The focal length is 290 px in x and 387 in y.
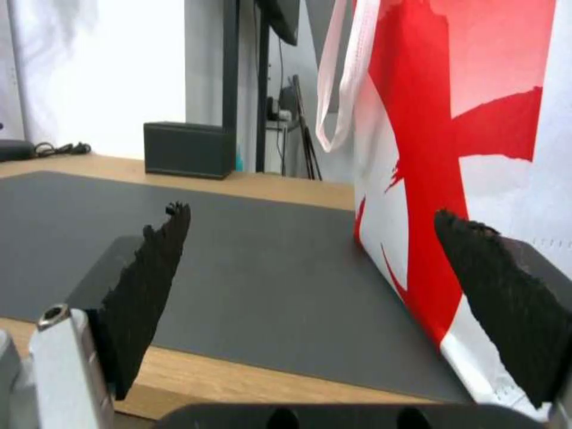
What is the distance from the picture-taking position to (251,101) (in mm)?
1556

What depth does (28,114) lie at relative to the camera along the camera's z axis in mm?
915

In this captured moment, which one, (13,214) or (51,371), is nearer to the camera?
(51,371)

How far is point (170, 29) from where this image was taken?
2.695ft

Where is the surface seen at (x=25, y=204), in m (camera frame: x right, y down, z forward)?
(-0.461, -0.014, 0.503)

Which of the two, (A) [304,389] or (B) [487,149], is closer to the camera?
(B) [487,149]

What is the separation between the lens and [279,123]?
2.07 meters

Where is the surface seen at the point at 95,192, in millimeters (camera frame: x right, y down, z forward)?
(-392, -35, 585)

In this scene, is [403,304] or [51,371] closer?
[51,371]

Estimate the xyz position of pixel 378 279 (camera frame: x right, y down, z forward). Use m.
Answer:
(0.122, 0.065, 0.388)

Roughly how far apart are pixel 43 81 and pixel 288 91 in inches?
76.44

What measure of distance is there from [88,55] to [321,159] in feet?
7.65

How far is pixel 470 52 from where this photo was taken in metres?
0.20

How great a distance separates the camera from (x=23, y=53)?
0.88 meters

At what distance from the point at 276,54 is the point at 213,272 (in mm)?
2607

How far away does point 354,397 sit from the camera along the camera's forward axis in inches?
9.05

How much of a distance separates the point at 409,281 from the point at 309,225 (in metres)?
0.25

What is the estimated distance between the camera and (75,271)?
1.141 ft

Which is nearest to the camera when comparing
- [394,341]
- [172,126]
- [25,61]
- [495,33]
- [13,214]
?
[495,33]

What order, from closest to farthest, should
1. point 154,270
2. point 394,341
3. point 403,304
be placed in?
point 154,270, point 394,341, point 403,304

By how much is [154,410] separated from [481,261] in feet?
0.81

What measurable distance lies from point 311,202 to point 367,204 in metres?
0.28

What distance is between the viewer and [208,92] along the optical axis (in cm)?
100.5
